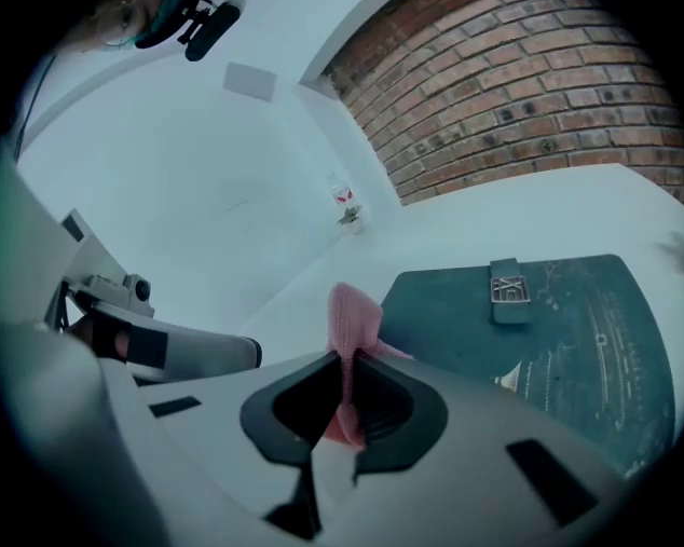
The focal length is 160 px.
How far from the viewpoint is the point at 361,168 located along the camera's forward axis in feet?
1.912

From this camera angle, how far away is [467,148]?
371mm

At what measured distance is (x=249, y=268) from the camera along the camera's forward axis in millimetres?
488

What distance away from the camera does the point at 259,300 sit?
50.1 cm

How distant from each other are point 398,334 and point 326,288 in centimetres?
20.0

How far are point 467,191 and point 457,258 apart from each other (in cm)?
28.0

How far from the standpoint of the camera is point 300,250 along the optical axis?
1.868 feet

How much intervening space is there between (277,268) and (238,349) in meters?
0.479

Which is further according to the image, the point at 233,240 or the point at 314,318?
the point at 233,240

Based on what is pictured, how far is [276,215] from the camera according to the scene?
0.527m

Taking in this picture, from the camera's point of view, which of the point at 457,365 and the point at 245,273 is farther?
the point at 245,273

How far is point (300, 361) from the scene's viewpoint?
87 millimetres

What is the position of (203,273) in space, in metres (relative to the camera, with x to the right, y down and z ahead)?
(-0.422, 0.001, 0.413)

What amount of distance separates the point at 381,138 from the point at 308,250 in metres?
0.549

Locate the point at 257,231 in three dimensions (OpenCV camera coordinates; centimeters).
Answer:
(-28.0, -13.8, 49.7)

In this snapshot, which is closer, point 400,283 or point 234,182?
point 400,283

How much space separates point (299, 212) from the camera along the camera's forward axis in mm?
565

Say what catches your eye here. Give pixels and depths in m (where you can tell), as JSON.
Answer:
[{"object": "notebook", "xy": [537, 311]}, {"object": "cloth", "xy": [351, 311], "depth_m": 0.102}]
